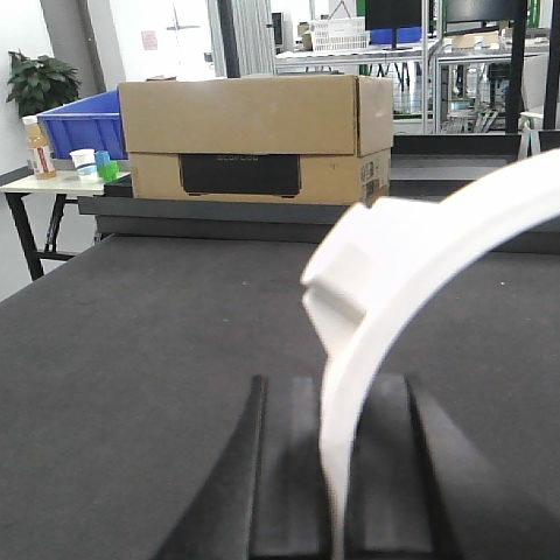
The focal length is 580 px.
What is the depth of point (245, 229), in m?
1.07
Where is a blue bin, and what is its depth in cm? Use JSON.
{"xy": [86, 123], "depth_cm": 173.7}
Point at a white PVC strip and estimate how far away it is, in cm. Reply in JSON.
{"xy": [387, 256], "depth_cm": 8.8}
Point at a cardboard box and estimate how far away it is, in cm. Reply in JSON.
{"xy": [286, 139], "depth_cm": 100.0}
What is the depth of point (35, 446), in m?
0.61
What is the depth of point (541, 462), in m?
0.54
